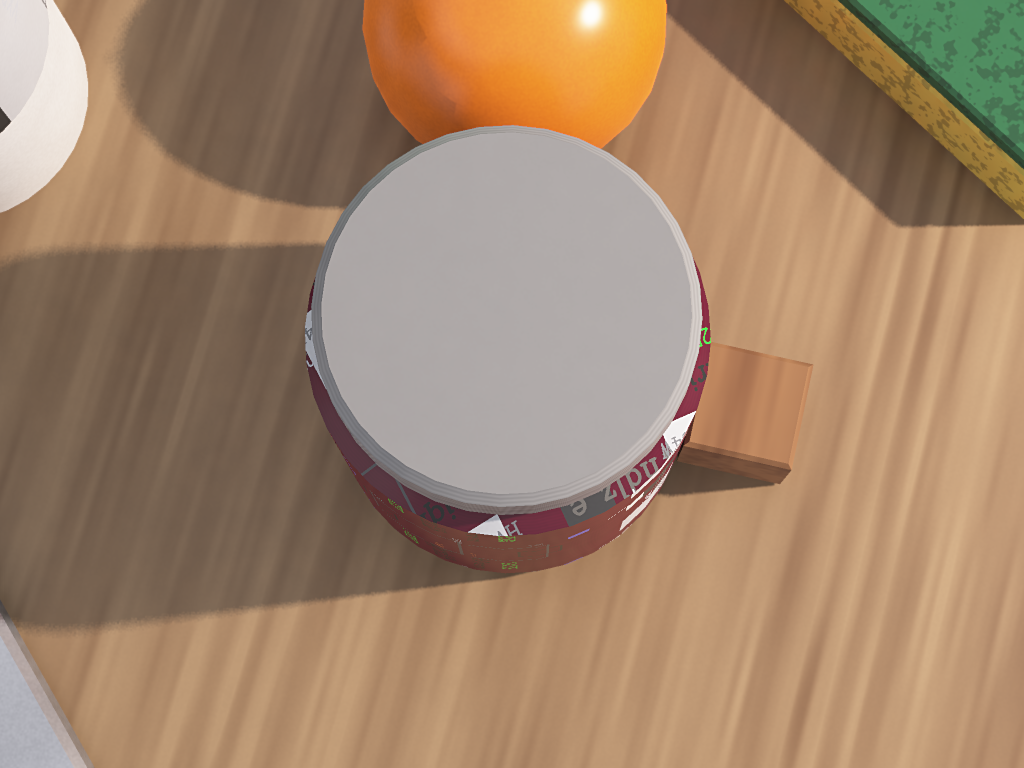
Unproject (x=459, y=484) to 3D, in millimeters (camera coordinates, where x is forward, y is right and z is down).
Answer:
(367, -9, 18)

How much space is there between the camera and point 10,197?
47.0cm

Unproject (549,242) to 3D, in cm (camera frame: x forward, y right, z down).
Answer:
(37.5, 0.7, -2.5)

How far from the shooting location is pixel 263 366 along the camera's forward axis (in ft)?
1.537

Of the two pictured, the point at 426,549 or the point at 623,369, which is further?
the point at 426,549

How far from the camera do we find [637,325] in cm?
37.2

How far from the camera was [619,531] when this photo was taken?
0.444m

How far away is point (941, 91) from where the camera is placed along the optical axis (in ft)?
1.483

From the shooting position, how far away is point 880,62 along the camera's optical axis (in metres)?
0.466

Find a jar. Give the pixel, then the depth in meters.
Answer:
[508, 346], 0.372 meters

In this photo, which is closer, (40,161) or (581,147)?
(581,147)

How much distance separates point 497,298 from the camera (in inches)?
14.70

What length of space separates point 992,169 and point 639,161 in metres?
0.079

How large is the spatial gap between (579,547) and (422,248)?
85 millimetres

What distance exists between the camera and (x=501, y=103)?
427 millimetres

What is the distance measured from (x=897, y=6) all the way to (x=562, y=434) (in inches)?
5.66

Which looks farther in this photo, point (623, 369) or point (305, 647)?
point (305, 647)
